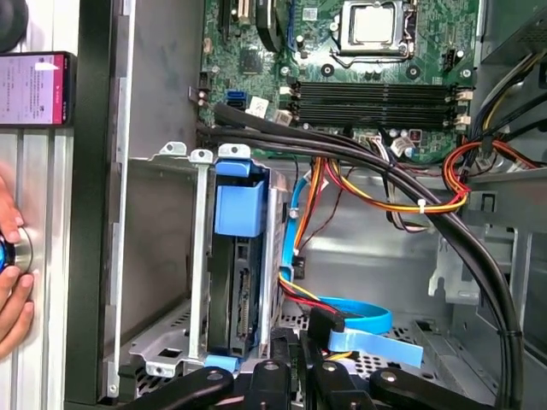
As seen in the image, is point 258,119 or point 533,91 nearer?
point 258,119

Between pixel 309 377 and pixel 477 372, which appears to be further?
pixel 477 372

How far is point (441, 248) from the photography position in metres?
0.259

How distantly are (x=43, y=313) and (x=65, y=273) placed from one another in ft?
0.176

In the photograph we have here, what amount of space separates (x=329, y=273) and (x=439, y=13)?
25.5 centimetres

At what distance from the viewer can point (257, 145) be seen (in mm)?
246

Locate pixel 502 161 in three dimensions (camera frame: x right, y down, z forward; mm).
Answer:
(202, -42, 294)

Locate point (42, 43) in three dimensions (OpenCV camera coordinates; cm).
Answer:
(-25.5, -18.2, 36.8)

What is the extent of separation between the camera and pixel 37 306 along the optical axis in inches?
14.94

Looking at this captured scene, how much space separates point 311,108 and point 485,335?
0.228m

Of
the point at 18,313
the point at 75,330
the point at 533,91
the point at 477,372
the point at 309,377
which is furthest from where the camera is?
the point at 18,313

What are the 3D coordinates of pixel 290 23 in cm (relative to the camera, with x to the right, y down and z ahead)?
(1.5, -16.7, 30.1)

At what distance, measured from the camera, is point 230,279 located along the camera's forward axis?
185 mm

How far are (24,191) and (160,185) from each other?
0.221 metres

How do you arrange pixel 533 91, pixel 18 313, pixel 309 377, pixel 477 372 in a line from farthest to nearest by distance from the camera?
pixel 18 313 → pixel 533 91 → pixel 477 372 → pixel 309 377

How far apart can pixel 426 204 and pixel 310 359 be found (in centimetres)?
14.1

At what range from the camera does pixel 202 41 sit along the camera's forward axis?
0.329 m

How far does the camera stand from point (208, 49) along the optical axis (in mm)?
317

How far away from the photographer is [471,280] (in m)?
0.255

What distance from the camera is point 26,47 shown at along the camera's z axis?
0.371 metres

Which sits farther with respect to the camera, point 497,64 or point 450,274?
point 497,64

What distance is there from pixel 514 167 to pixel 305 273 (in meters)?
0.195

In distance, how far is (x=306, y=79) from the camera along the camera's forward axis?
311mm
